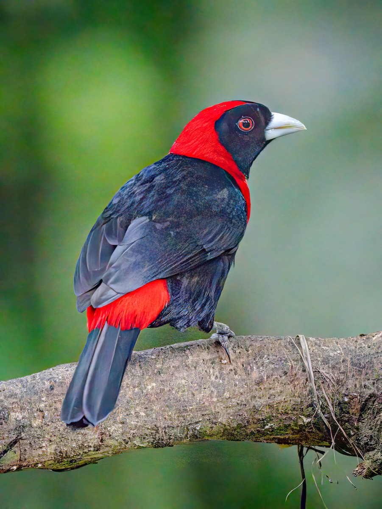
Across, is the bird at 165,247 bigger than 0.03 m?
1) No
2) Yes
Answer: 2) Yes
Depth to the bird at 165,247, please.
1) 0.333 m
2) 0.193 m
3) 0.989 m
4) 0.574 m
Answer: 1) 0.333 m
